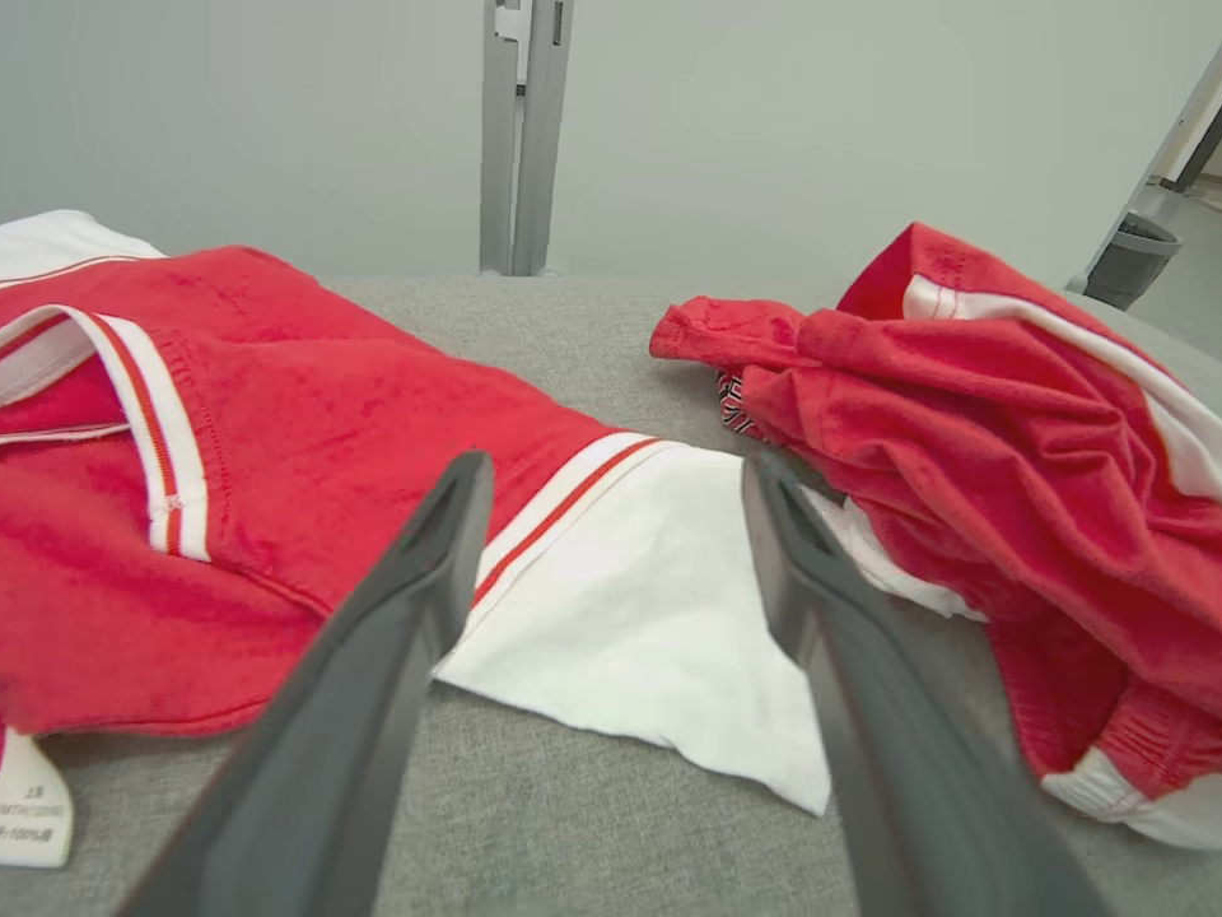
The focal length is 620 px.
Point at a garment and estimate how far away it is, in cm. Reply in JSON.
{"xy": [1053, 488], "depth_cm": 17.1}
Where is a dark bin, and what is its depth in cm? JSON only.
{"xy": [1143, 243], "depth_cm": 104.0}
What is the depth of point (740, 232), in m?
0.77
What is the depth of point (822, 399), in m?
0.21
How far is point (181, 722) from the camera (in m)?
0.15
